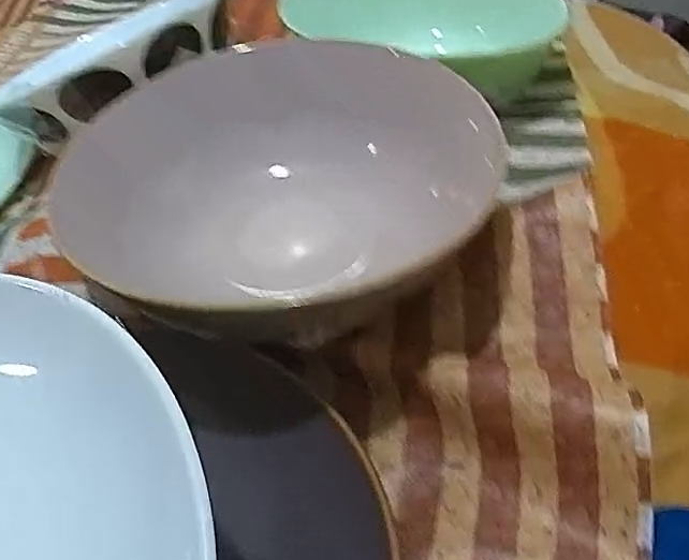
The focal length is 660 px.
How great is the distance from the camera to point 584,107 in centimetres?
31.1

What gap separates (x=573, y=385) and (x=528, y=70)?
6.58 inches

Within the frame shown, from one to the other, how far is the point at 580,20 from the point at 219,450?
364mm

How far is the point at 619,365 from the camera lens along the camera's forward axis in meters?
0.211

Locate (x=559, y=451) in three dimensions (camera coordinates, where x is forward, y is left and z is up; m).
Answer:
(0.176, -0.062, -0.043)

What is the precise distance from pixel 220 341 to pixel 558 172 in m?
0.164

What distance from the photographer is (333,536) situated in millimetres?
165

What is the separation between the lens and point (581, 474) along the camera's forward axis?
0.173 m

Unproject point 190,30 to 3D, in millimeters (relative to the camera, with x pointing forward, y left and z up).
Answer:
(283, 60, 116)

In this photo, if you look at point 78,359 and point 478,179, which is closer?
point 78,359

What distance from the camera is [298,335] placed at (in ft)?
0.632

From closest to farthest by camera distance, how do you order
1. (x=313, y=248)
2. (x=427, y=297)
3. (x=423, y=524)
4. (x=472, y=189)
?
(x=423, y=524) < (x=472, y=189) < (x=427, y=297) < (x=313, y=248)

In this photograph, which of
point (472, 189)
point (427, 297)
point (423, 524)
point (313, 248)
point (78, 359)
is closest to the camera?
point (78, 359)

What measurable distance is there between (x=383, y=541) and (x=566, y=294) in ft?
0.357

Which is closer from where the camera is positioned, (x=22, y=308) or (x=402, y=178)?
(x=22, y=308)

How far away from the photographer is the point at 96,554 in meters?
0.122

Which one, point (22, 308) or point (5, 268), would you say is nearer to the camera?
point (22, 308)

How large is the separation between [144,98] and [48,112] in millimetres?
50

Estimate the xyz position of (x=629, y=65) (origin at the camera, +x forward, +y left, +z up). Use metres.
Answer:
(0.355, -0.175, 0.133)

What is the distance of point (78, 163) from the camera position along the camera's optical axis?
0.783ft

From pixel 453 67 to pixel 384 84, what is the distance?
1.49 inches

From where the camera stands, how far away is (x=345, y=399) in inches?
8.38

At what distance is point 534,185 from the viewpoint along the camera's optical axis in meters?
0.270
